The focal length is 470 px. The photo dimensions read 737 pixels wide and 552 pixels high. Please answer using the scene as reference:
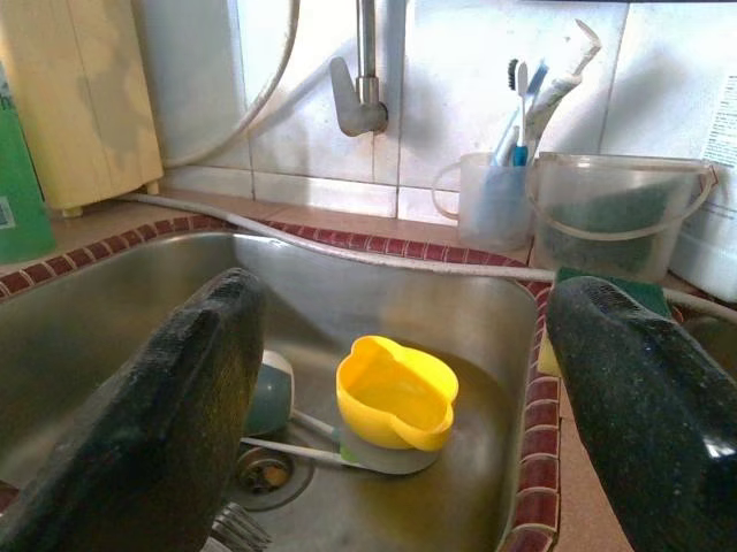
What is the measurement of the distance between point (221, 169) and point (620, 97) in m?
0.460

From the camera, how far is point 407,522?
365 mm

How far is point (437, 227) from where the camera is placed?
1.662 ft

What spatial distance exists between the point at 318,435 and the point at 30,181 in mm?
345

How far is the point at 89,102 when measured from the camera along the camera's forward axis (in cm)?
48.4

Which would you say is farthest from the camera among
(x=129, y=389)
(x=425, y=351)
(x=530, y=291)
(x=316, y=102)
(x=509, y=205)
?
(x=316, y=102)

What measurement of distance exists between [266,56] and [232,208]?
18.0cm

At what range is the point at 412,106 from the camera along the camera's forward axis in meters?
0.484

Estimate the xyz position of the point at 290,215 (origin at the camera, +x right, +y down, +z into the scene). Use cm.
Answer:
(-9.4, -6.4, 54.4)

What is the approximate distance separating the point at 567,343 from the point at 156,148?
0.610 metres

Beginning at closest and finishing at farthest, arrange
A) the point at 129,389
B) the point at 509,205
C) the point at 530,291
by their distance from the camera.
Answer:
the point at 129,389 < the point at 530,291 < the point at 509,205

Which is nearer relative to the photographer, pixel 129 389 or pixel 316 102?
pixel 129 389

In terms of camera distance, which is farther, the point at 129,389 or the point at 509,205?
the point at 509,205

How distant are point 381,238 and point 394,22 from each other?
21.6cm

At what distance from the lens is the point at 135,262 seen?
479 millimetres

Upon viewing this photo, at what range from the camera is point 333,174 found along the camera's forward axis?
1.797ft

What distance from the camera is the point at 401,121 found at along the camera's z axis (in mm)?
494

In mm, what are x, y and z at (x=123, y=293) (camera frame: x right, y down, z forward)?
(-253, 24, 471)

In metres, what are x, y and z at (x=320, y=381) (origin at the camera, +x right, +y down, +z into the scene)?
(-0.054, 0.120, 0.500)

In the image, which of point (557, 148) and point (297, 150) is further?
point (297, 150)

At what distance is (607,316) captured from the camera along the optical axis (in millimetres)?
79

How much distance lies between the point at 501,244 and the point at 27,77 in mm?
466

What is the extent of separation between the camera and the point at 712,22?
37.3cm
